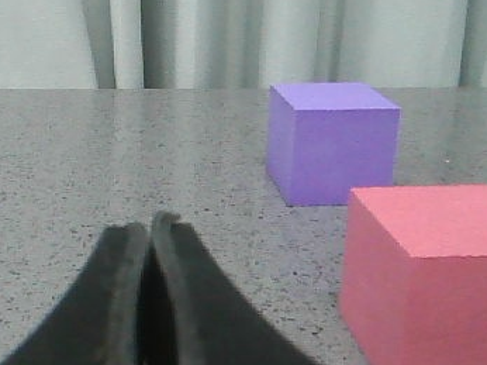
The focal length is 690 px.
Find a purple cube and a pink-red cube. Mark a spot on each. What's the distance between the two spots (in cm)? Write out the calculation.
Purple cube: at (331, 130), depth ≈ 39.4 cm
Pink-red cube: at (456, 296), depth ≈ 23.7 cm
Difference across the image ≈ 5.2 cm
Depth difference = 39.4 − 23.7 = 15.7 cm
Distance = √(difference across the image² + depth difference²) = √(5.2² + 15.7²) = 16.5 cm
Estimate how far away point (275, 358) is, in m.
0.07
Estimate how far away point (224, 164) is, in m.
0.47
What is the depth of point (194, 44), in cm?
66.5
